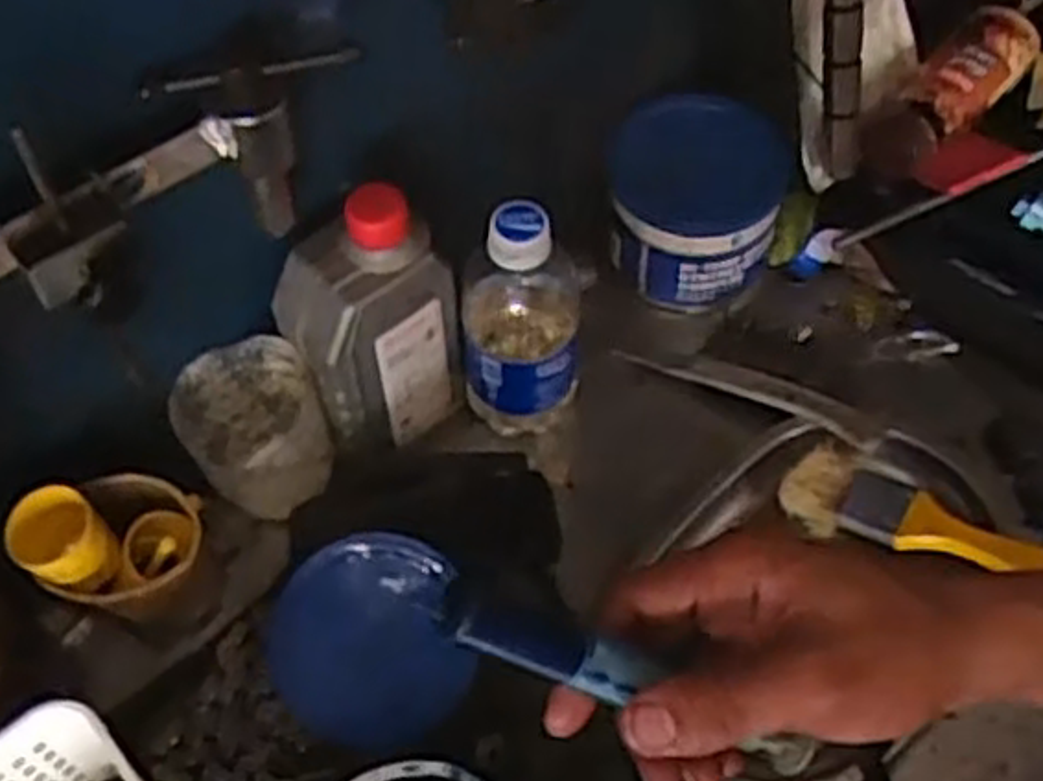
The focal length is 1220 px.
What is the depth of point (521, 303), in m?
0.618
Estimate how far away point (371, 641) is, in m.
0.581
